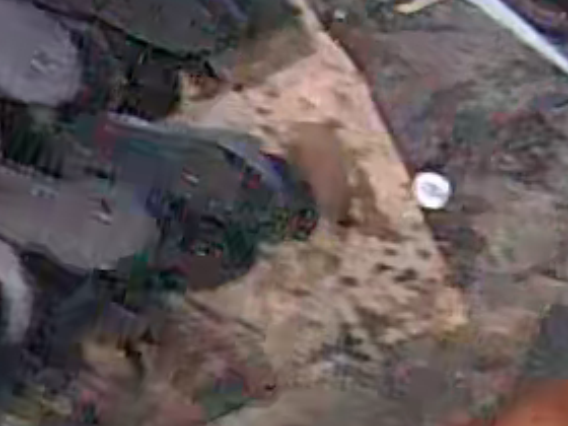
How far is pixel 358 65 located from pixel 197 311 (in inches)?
17.47

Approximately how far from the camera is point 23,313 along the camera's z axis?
3.626 ft

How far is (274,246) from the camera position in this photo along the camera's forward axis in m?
1.270

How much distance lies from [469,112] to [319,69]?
0.668 feet

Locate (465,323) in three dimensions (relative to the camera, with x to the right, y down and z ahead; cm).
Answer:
(20.4, 12.4, 127.2)

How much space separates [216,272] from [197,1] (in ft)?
1.532

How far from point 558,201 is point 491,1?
314 mm

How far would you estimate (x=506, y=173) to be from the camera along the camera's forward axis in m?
1.406

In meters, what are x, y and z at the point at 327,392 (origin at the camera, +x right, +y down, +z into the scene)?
(0.046, 0.190, 1.200)

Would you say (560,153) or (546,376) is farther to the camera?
(560,153)

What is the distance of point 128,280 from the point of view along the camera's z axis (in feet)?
3.891

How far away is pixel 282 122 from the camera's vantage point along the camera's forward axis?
1.395 metres

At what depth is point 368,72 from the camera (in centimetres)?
146.5

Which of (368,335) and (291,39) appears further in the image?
(291,39)

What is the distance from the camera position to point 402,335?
1.251 m

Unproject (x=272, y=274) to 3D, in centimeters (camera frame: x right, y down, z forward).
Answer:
(-1.3, 6.9, 125.5)

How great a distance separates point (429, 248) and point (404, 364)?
15.7 cm

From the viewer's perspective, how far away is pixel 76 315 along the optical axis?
1146 mm

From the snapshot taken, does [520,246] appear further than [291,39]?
No

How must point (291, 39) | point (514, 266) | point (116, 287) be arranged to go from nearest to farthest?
point (116, 287) → point (514, 266) → point (291, 39)

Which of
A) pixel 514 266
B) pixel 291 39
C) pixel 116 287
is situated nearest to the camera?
pixel 116 287

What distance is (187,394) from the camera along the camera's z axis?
1.166m

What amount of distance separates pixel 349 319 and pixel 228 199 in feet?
0.624
